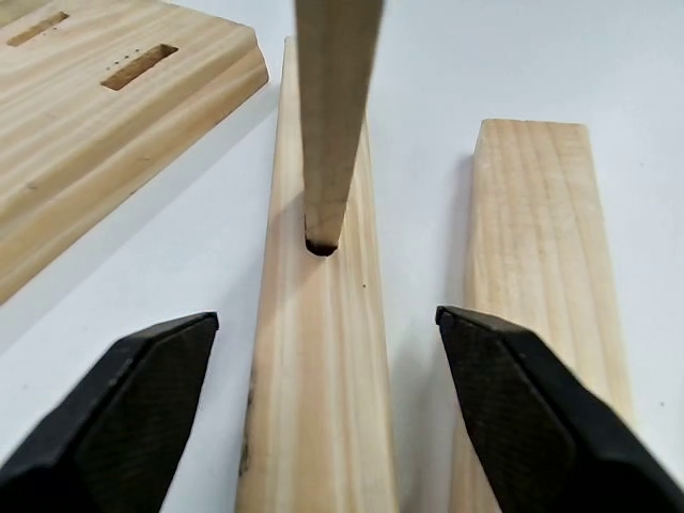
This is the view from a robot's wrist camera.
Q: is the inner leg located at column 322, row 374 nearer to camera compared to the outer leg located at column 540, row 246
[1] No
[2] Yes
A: [2]
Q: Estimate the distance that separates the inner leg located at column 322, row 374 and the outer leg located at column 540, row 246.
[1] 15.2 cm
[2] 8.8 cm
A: [2]
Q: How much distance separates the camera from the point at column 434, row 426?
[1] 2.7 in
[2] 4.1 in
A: [2]
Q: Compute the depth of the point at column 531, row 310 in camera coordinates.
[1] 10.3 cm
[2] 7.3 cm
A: [1]
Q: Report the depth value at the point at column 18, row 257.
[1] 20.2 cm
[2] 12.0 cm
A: [2]
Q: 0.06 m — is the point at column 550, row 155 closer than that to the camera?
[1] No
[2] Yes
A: [1]
